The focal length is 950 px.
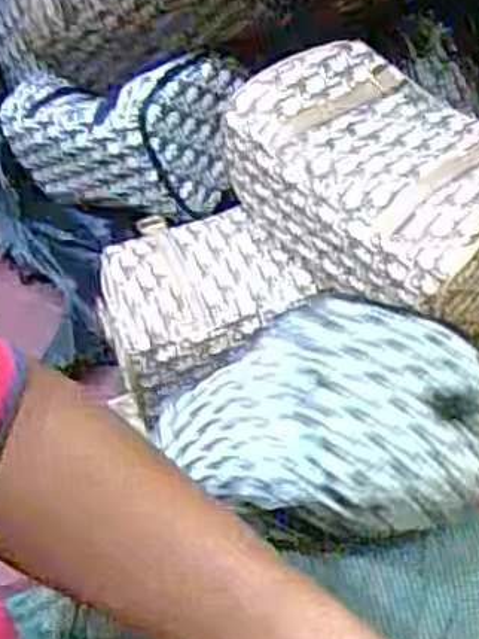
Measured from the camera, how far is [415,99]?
2.490 ft

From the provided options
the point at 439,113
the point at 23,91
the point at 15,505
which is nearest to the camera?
the point at 15,505

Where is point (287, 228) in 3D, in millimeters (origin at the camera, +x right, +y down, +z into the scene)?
(38, -70, 739)

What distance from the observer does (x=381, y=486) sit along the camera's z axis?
492mm

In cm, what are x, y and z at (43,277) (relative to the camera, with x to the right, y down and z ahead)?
(-19.2, -4.1, 96.2)

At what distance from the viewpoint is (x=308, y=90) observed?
2.437 feet

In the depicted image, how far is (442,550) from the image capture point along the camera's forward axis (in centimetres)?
54.9

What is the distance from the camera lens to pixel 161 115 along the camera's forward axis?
0.808m

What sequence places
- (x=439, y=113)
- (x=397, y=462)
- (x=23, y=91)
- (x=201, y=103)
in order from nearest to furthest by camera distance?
(x=397, y=462), (x=439, y=113), (x=201, y=103), (x=23, y=91)

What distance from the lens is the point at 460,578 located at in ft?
1.819

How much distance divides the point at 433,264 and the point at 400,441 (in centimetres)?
16.6

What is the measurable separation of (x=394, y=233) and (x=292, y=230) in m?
0.113

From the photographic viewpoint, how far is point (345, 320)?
0.532m

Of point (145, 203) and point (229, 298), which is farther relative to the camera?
point (145, 203)

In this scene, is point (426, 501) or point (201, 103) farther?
point (201, 103)

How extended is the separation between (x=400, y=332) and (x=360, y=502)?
0.351ft

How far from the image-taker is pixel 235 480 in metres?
0.538

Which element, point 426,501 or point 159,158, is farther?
point 159,158

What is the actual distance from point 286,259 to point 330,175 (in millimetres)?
115

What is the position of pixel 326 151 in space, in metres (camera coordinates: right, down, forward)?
(0.064, -0.123, 0.699)

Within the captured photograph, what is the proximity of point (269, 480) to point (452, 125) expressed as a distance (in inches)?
14.13

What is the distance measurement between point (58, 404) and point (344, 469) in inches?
5.87

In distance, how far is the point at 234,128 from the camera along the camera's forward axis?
745 mm
